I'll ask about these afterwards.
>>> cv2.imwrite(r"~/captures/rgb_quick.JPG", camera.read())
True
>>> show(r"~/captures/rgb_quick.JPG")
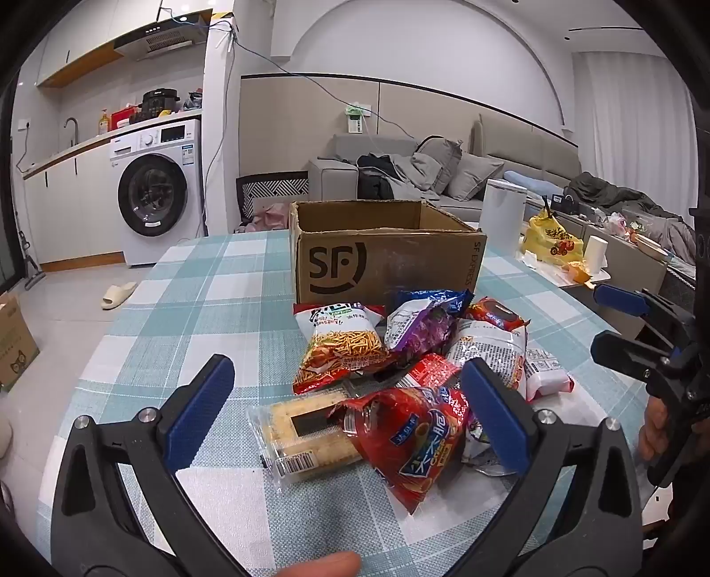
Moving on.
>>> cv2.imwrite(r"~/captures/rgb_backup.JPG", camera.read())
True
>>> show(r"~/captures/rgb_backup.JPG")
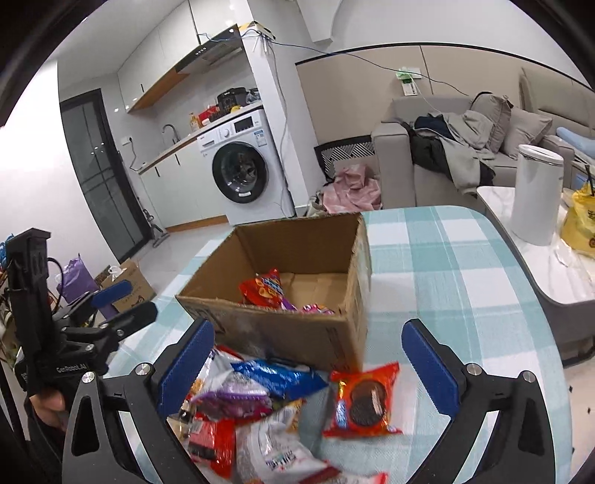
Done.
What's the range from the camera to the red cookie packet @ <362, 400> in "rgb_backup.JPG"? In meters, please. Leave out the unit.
0.165
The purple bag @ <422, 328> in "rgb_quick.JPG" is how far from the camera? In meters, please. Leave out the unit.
0.236
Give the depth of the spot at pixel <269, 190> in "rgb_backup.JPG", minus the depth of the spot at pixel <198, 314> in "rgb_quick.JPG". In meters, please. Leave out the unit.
1.508
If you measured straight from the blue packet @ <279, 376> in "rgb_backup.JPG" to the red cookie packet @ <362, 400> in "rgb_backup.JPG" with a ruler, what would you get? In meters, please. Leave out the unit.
0.077
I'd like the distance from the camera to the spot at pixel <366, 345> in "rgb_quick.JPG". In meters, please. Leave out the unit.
0.233
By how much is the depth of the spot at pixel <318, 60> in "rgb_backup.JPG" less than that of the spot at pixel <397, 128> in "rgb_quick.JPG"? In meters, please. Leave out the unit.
0.707
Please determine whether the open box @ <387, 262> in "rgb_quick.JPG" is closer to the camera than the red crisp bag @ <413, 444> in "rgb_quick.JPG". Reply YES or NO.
NO
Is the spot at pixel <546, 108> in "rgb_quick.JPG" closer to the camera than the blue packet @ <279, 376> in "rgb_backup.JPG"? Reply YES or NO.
NO
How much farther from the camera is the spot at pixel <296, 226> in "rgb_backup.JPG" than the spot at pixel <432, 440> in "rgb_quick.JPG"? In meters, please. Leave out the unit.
0.178
